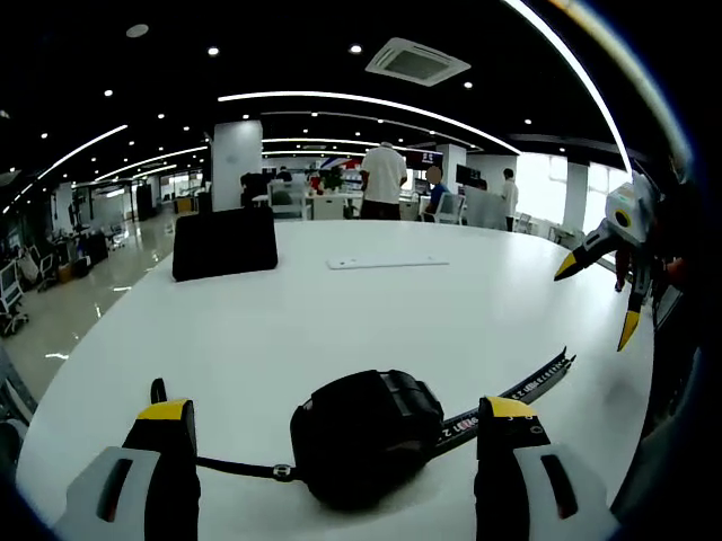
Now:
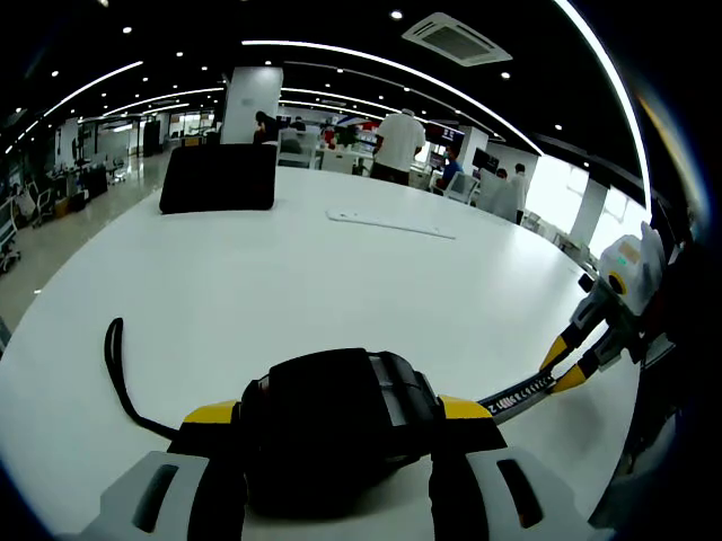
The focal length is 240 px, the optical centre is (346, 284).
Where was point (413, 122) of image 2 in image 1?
[393, 153]
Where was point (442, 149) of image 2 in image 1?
[425, 173]
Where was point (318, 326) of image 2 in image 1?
[340, 367]
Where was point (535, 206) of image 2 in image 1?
[523, 207]
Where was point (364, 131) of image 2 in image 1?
[348, 170]
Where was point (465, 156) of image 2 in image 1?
[448, 175]
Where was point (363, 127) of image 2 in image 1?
[347, 167]
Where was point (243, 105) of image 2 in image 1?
[228, 162]
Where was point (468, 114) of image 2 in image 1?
[442, 132]
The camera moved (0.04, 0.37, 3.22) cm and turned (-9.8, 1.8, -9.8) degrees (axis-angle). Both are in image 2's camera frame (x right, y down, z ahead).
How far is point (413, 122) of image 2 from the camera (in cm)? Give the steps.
Same point in image 1: (393, 153)
Lens distortion: too large to triangulate
Depth by eye ≈ 217.0 cm
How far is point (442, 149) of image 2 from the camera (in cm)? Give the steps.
Same point in image 1: (425, 173)
Lens distortion: too large to triangulate
Depth by eye ≈ 328.1 cm
